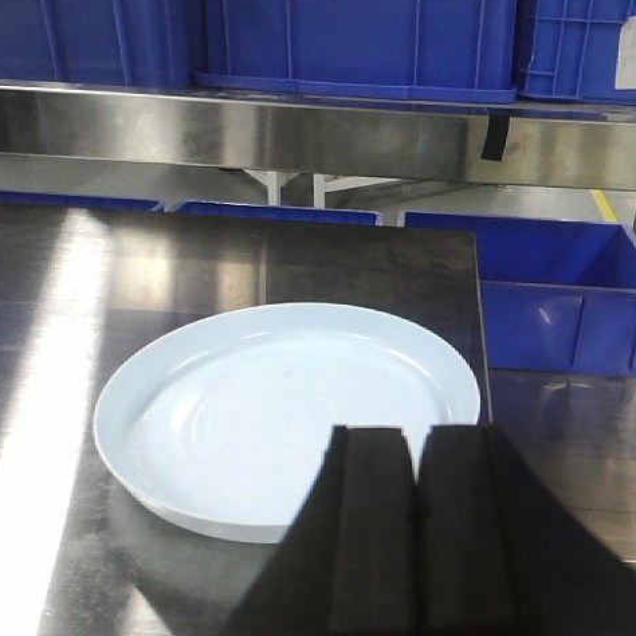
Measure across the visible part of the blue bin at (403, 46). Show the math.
True size ≈ 33.6 cm
Edge pixels: (208, 46), (511, 46)
Apparent size = 511 - 208 = 303 px
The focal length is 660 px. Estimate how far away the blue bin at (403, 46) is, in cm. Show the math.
Distance = focal length × true size / apparent size = 660 × 33.6 / 303 = 73.2 cm
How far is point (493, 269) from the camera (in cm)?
135.6
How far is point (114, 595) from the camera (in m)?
0.25
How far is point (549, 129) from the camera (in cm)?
57.2
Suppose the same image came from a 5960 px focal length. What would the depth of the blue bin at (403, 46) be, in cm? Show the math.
Distance = focal length × true size / apparent size = 5960 × 33.6 / 303 = 660.9 cm
